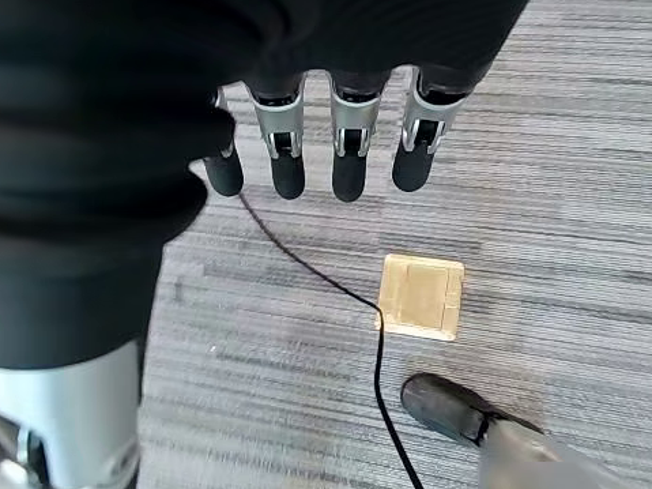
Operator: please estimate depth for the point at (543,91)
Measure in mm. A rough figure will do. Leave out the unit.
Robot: 659
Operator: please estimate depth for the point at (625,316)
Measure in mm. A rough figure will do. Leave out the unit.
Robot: 576
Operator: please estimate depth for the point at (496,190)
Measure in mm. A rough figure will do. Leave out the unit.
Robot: 625
